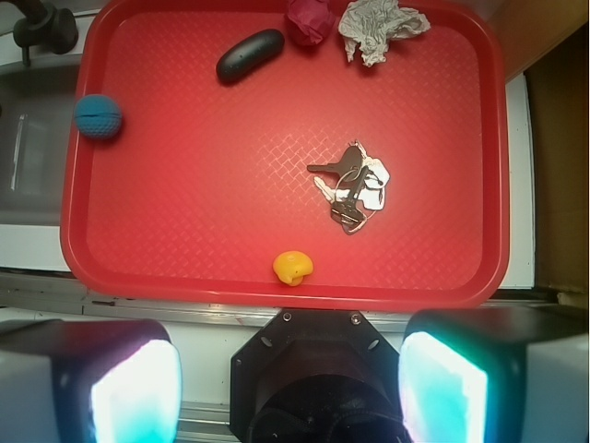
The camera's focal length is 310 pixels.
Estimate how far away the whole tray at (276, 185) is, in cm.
29.3
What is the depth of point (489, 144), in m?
0.279
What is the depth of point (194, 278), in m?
0.283
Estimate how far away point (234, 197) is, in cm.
28.7
